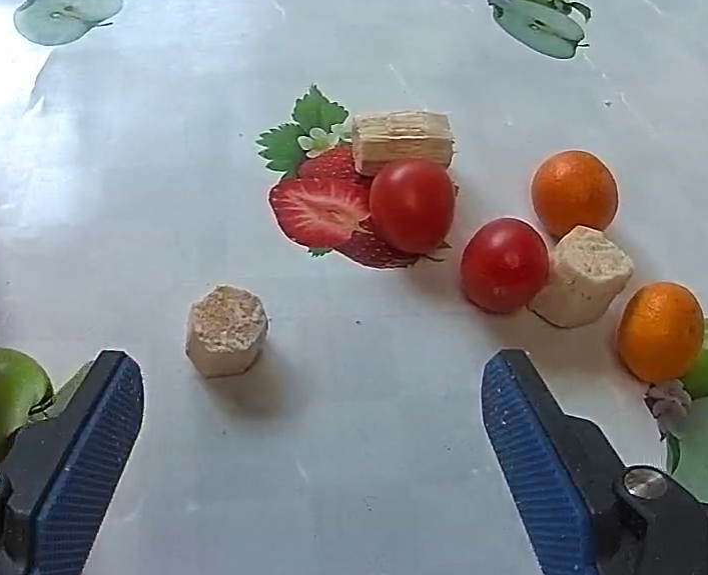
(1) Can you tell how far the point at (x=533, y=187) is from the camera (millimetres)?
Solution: 236 millimetres
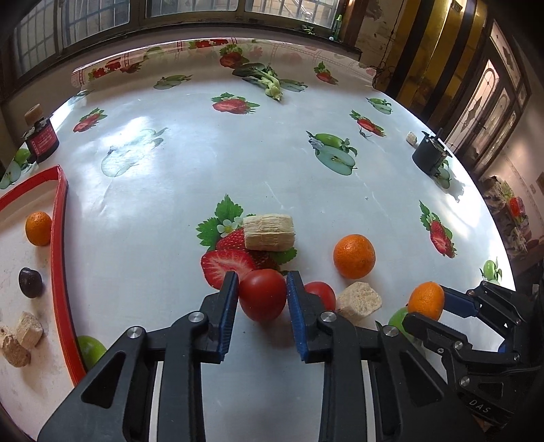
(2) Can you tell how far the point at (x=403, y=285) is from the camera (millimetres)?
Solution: 164 millimetres
